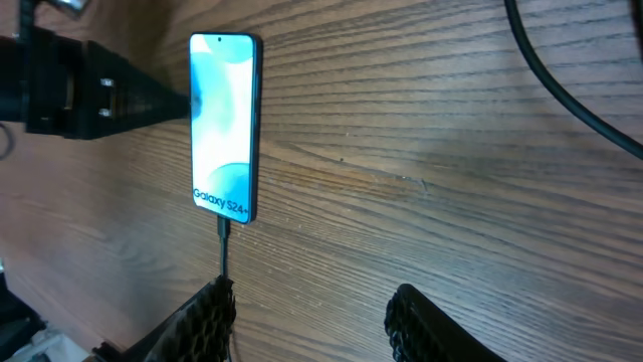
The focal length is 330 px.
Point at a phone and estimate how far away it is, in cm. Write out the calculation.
Position in the image: (224, 51)
Edge pixels: (225, 33), (225, 216)
Span in pixels = 216 - 33 = 183 px
Real span ≈ 15.5 cm
Depth = focal length · real span / span in pixels = 330 · 15.5 / 183 = 28.0 cm
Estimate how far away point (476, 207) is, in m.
0.199
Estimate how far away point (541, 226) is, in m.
0.184
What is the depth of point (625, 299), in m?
0.172
